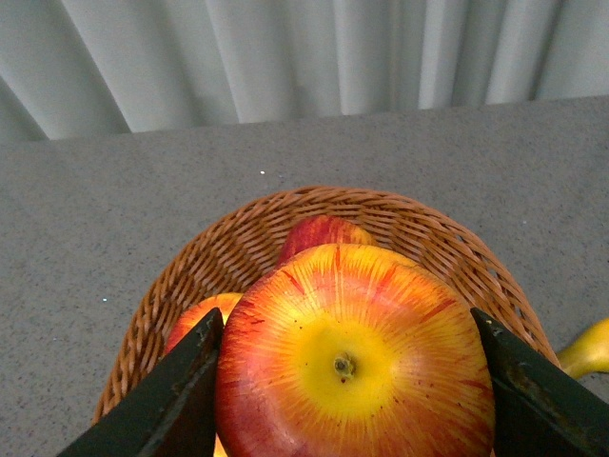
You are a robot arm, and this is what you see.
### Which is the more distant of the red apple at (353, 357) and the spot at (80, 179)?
The spot at (80, 179)

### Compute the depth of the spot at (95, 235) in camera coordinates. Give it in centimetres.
Around 40.6 cm

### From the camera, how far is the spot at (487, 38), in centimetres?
Around 44.5 cm

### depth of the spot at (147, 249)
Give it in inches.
Around 14.9 in

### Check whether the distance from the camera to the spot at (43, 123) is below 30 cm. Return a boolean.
False

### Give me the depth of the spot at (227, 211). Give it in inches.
Around 15.7 in

